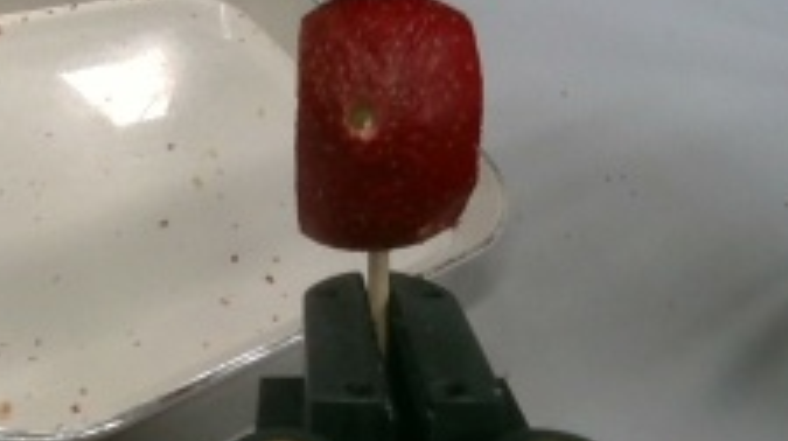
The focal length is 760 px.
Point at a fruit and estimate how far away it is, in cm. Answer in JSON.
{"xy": [390, 54], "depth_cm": 7.9}
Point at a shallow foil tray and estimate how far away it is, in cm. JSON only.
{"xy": [22, 96], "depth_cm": 19.8}
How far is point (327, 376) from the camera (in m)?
0.081
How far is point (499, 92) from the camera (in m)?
0.261
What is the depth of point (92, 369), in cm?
15.2
